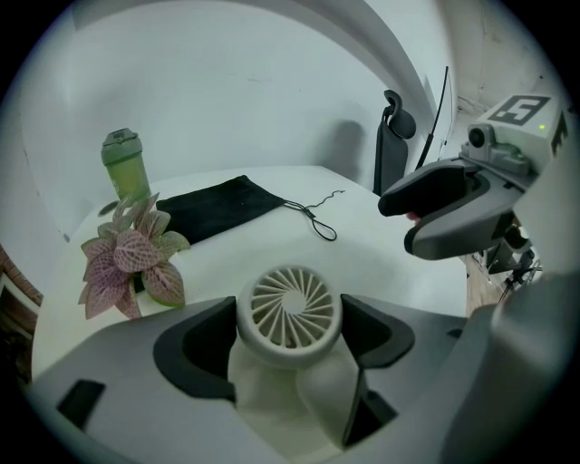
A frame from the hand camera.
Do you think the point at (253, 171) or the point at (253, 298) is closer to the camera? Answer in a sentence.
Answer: Pretty sure it's the point at (253, 298).
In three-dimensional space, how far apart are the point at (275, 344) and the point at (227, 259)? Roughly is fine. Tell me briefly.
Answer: 10 centimeters or so.
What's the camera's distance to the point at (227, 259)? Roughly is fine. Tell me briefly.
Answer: Somewhere near 15 centimeters.
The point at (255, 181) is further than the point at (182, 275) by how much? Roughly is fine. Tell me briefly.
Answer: By about 20 centimeters.
